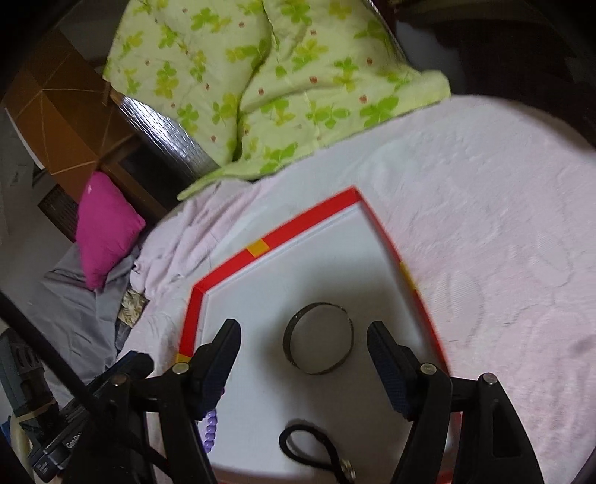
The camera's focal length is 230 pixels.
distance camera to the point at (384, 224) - 8.8 inches
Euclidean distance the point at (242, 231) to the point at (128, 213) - 20.9 inches
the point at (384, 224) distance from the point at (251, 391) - 8.3 inches
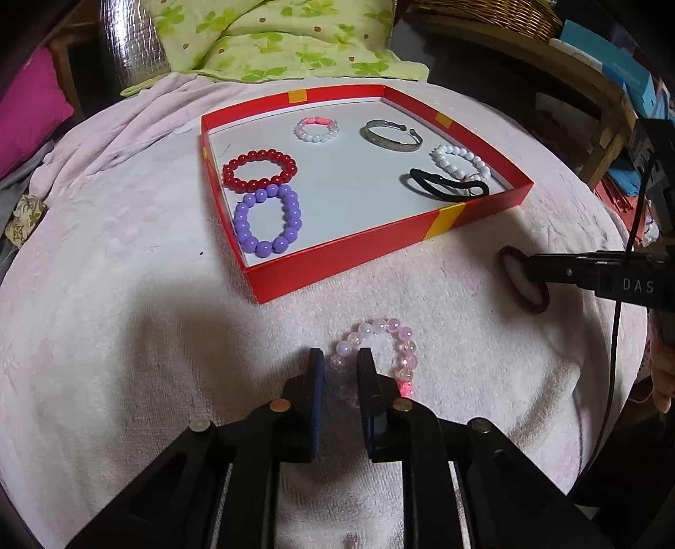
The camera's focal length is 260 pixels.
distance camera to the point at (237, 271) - 6.0 inches
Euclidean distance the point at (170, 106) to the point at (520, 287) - 21.3 inches
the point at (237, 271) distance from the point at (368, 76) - 23.5 inches
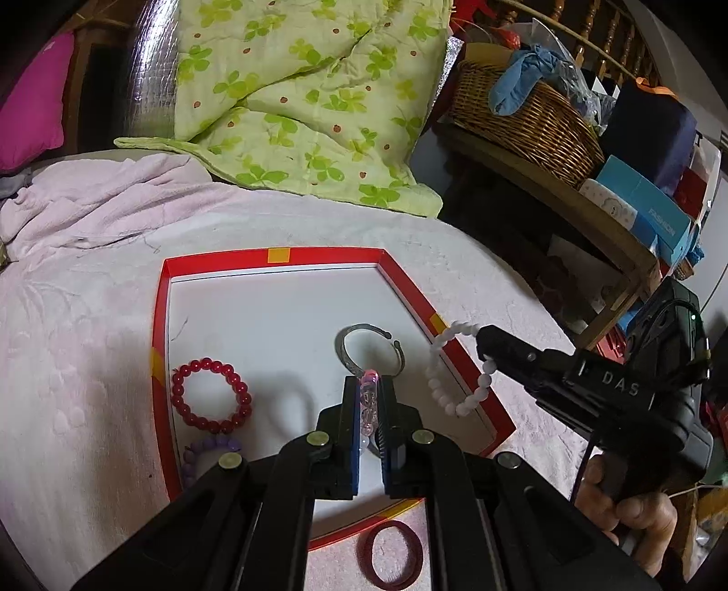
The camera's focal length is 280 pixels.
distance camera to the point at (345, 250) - 13.1 inches
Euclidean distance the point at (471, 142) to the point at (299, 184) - 20.5 inches
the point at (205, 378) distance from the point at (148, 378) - 2.1 inches
